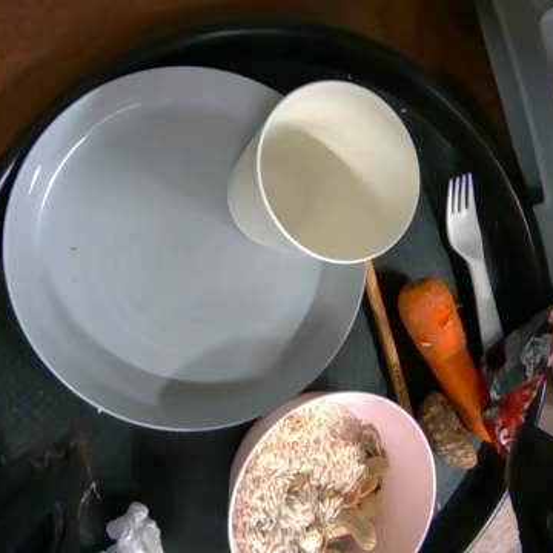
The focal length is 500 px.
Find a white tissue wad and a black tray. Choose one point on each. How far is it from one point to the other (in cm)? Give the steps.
White tissue wad: at (132, 529), depth ≈ 25.0 cm
Black tray: at (9, 409), depth ≈ 24.3 cm
Offset across the image ≈ 8.5 cm
Depth offset = 25.0 - 24.3 = 0.7 cm
Distance = √(offset across the image² + depth offset²) = √(8.5² + 0.7²) = 8.5 cm
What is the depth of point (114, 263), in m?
0.257
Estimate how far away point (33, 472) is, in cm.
7.6
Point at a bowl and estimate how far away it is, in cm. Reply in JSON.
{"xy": [401, 523], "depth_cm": 28.8}
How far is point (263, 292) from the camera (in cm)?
28.8
